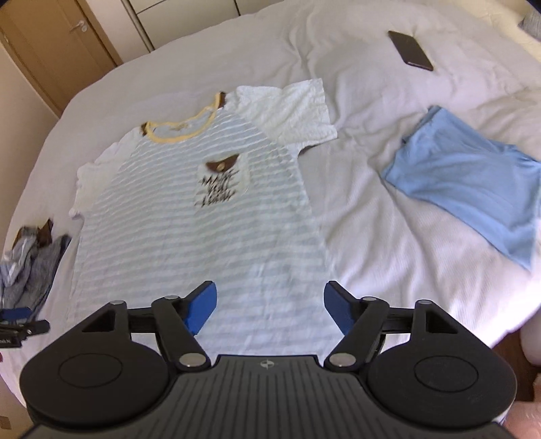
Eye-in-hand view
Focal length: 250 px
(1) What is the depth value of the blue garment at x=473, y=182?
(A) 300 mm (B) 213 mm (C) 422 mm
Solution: A
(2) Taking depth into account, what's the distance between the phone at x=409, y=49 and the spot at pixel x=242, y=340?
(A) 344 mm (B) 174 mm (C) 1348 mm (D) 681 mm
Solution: D
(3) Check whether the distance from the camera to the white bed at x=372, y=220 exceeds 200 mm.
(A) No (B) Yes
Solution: B
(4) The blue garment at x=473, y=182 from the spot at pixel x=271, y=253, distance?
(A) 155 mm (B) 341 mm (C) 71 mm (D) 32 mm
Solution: B
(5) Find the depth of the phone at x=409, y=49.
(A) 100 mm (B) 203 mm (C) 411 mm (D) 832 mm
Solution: C
